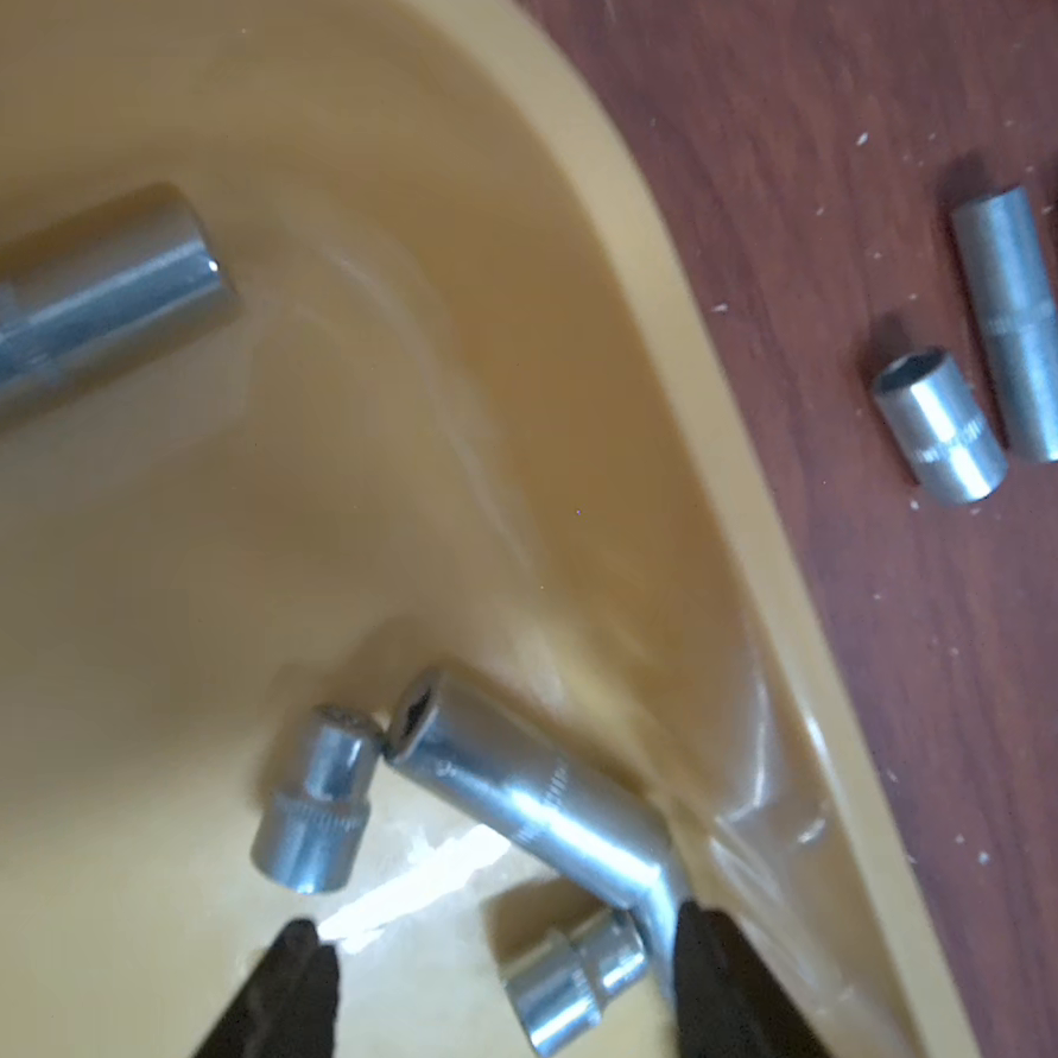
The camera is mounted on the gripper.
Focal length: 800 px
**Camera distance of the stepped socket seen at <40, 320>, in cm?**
10.8

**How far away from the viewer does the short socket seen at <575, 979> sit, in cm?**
13.7

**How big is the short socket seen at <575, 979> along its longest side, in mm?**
25

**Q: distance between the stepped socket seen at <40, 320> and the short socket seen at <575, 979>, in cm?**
12.9

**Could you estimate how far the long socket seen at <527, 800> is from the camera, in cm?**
13.2

